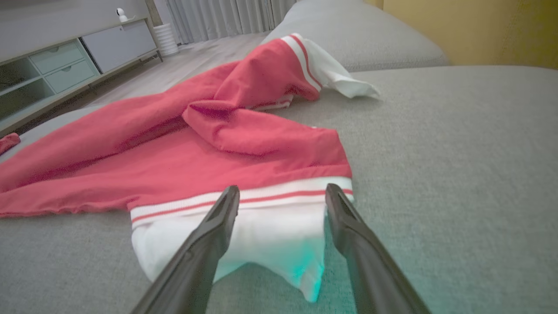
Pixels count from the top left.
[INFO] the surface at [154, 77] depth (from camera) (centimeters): 209.9
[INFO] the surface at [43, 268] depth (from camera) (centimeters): 15.6
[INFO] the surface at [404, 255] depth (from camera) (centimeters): 12.1
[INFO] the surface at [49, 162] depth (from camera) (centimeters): 21.4
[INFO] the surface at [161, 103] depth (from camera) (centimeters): 22.7
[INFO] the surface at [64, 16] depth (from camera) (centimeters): 182.2
